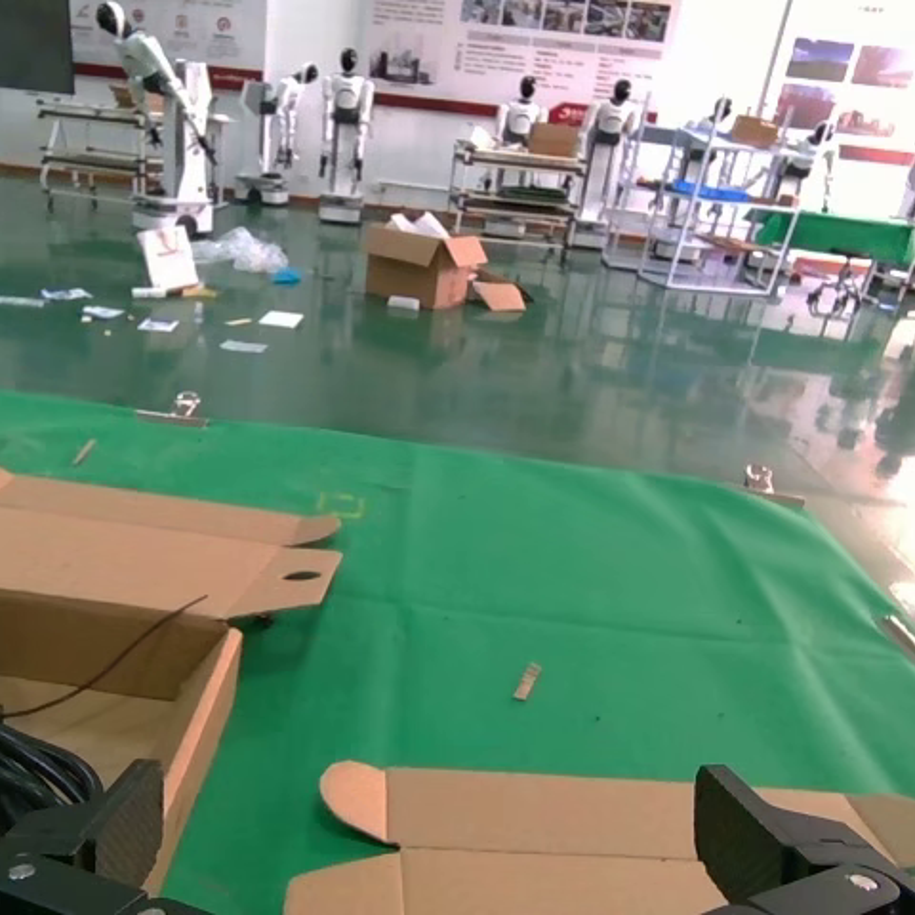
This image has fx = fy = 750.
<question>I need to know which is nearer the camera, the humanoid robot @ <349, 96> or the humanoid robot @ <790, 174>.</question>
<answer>The humanoid robot @ <790, 174>.</answer>
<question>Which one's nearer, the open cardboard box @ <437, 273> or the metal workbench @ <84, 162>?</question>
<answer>The open cardboard box.</answer>
